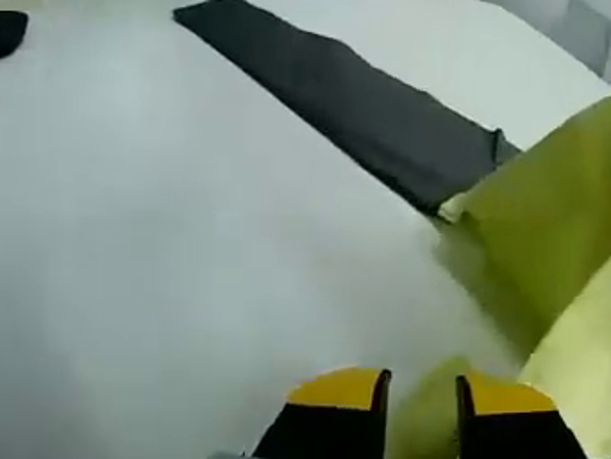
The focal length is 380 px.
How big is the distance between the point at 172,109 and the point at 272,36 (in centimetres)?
13.8

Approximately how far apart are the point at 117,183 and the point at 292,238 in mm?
100

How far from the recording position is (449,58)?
1.284ft

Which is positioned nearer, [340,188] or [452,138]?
[340,188]

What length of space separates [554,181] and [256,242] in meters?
0.14

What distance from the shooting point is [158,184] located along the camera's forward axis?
0.19 metres

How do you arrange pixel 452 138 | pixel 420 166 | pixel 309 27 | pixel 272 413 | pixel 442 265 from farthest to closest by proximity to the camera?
pixel 309 27 > pixel 452 138 > pixel 420 166 > pixel 442 265 > pixel 272 413

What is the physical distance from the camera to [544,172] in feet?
0.47

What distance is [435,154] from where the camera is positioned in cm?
25.1

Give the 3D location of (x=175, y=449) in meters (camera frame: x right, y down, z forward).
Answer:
(-0.053, 0.079, 0.117)

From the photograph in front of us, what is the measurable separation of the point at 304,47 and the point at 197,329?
260 millimetres

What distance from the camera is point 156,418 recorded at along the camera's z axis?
0.403 ft

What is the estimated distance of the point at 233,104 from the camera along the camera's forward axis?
0.24 m

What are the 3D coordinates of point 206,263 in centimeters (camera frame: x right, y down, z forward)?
(-4.6, 1.6, 16.9)

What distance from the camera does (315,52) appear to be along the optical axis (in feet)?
1.01

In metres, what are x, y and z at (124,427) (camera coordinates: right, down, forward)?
(-0.074, 0.073, 0.117)

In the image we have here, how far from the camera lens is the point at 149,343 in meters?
0.14

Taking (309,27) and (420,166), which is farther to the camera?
(309,27)

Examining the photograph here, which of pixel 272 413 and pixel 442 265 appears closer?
pixel 272 413

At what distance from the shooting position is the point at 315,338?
0.516 ft

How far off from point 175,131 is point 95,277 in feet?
0.34

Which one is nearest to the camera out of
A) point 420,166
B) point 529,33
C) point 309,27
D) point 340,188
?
point 340,188

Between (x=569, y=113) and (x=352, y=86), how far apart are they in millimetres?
344
